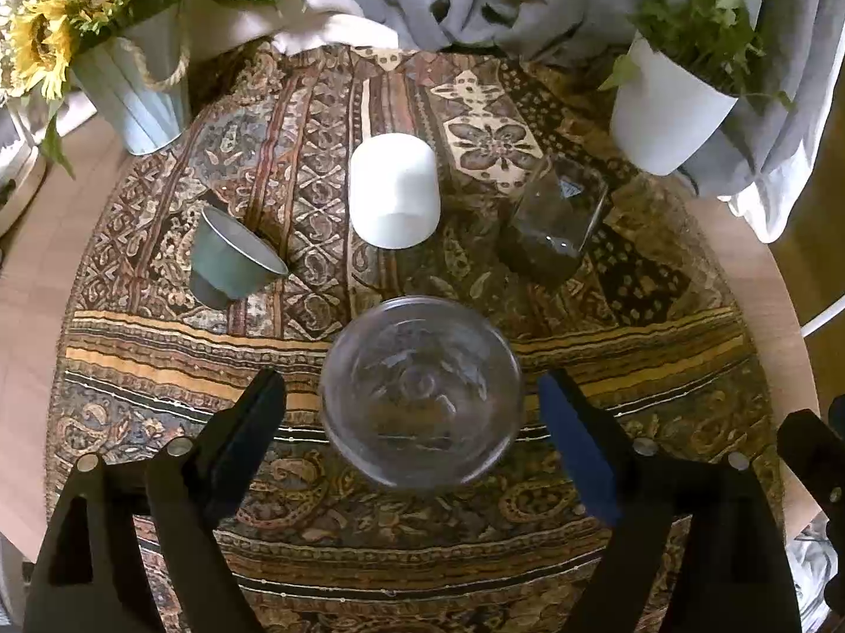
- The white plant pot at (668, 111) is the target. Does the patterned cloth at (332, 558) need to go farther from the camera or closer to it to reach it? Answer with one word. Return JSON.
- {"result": "farther"}
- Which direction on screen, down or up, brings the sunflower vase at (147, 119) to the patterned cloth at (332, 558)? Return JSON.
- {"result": "down"}
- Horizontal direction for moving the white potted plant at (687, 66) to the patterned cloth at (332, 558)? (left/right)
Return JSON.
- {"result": "left"}
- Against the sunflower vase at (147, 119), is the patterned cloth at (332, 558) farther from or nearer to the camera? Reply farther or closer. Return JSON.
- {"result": "closer"}
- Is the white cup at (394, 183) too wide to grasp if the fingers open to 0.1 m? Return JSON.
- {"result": false}
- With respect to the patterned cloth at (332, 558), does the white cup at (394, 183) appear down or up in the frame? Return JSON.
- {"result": "up"}
